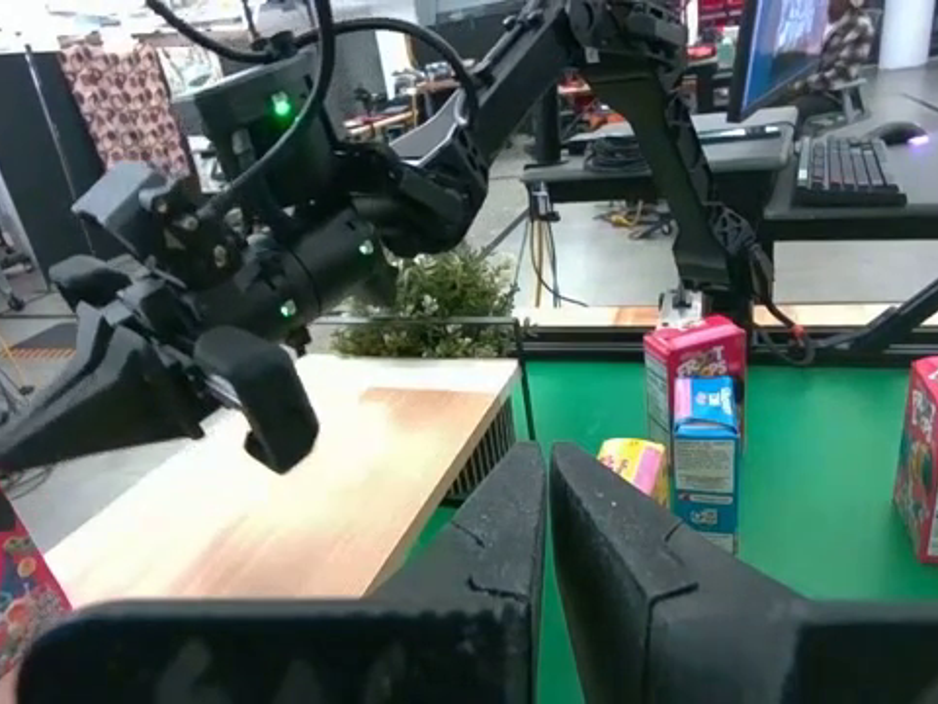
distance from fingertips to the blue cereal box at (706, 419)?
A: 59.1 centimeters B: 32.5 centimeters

B

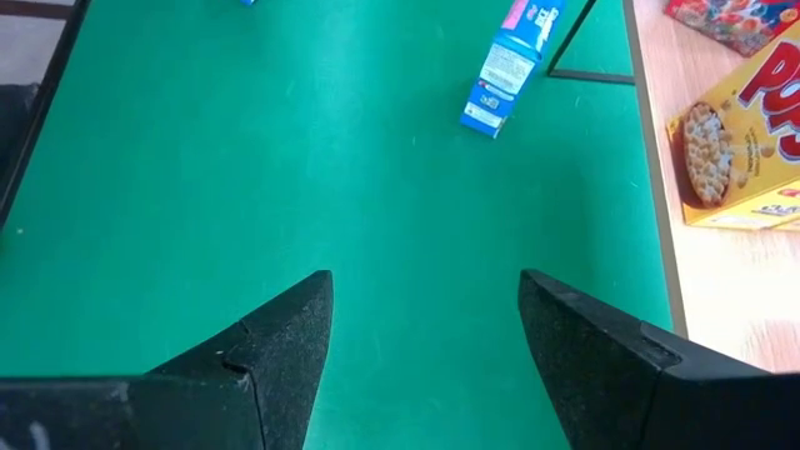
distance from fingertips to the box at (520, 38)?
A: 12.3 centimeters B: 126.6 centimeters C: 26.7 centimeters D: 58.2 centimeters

C

